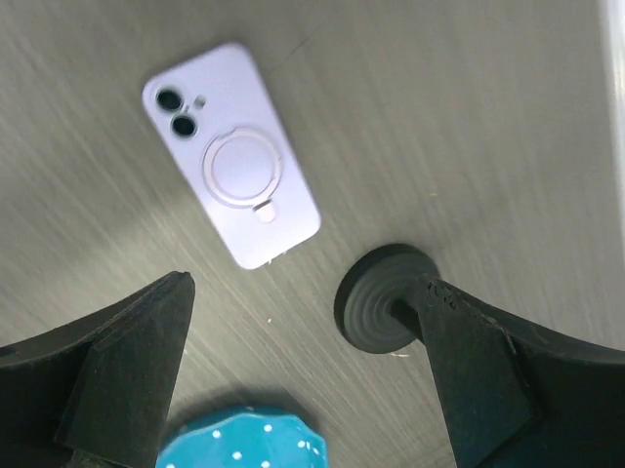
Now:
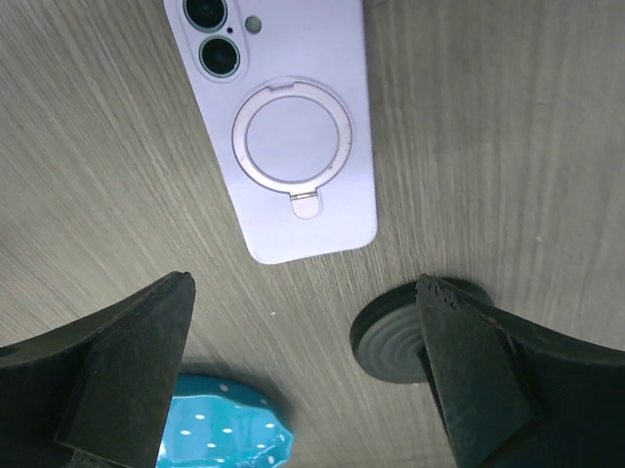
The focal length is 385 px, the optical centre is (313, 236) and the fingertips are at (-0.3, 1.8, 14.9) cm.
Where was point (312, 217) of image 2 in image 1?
[272, 220]
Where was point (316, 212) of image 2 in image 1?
[274, 215]
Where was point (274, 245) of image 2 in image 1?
[253, 250]
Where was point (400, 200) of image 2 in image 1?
[328, 193]
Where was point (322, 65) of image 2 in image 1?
[248, 114]
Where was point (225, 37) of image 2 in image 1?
[185, 113]
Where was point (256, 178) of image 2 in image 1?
[227, 201]
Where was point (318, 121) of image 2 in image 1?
[256, 149]
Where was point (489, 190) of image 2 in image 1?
[383, 168]
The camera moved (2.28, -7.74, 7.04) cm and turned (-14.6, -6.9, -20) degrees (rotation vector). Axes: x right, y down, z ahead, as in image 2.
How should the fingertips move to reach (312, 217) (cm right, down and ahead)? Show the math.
Same point in image 1: (272, 220)
Lens distortion: small
With the camera's turn undone = (272, 220) rotated by (14.6, 6.9, 20) degrees = (343, 115)
Disparity in y = 115 - 217 = -102 px
Pixels from centre = 115 - 236 = -121 px
Depth = (focal length * move down - pixels from centre * move ahead) / disparity = (385 * (-7.74) - (-121) * 7.04) / (-102) = (-2979.9 - (-851.84)) / (-102) = -2128.06 / (-102) = 20.9 cm
Right of the camera = (x - centre x) * depth / focal length = (312 - 313) * 20.9 / 385 = -0.1 cm
Down from the camera = (y - centre y) * depth / focal length = (217 - 236) * 20.9 / 385 = -1.0 cm
Offset = (right, down, depth) - fingertips = (-0.1, -1.0, 20.9) - (-0.3, 1.8, 14.9) = (0.2, -2.8, 6.0) cm
Between the fingers? no
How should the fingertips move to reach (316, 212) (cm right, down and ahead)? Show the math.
Same point in image 1: (274, 215)
Lens distortion: small
With the camera's turn undone = (274, 215) rotated by (14.6, 6.9, 20) degrees = (347, 110)
Disparity in y = 110 - 212 = -102 px
Pixels from centre = 110 - 236 = -126 px
Depth = (focal length * move down - pixels from centre * move ahead) / disparity = (385 * (-7.74) - (-126) * 7.04) / (-102) = (-2979.9 - (-887.04)) / (-102) = -2092.86 / (-102) = 20.5 cm
Right of the camera = (x - centre x) * depth / focal length = (316 - 313) * 20.5 / 385 = 0.2 cm
Down from the camera = (y - centre y) * depth / focal length = (212 - 236) * 20.5 / 385 = -1.3 cm
Offset = (right, down, depth) - fingertips = (0.2, -1.3, 20.5) - (-0.3, 1.8, 14.9) = (0.5, -3.1, 5.6) cm
Between the fingers? no
